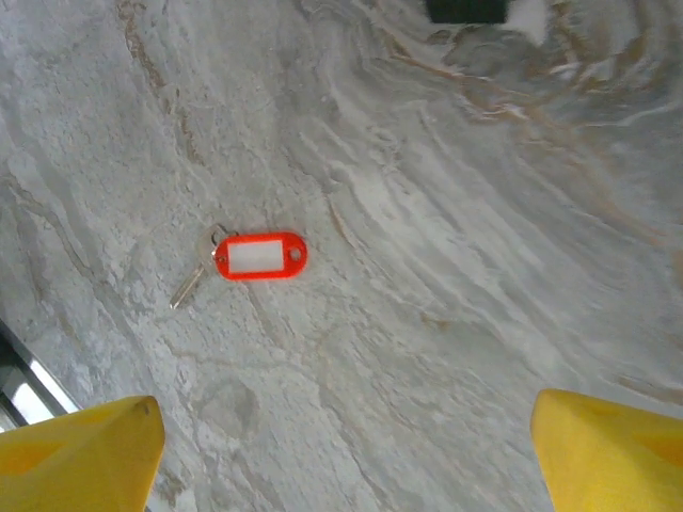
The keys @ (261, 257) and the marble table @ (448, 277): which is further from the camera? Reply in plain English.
Comparing the keys @ (261, 257) with the marble table @ (448, 277), the object at greater depth is the keys.
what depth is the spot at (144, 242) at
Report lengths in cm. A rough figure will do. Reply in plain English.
The distance from the camera to the spot at (144, 242) is 23 centimetres.
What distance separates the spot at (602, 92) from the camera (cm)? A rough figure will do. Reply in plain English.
The distance between the lens and the spot at (602, 92) is 15 centimetres.
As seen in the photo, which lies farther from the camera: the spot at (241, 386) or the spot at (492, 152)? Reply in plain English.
Between the spot at (241, 386) and the spot at (492, 152), the one lying at greater depth is the spot at (241, 386).
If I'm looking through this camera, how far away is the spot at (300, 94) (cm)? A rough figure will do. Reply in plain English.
In this image, the depth of the spot at (300, 94) is roughly 20 centimetres.
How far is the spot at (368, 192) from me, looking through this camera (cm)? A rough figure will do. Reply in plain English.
The spot at (368, 192) is at a depth of 19 centimetres.
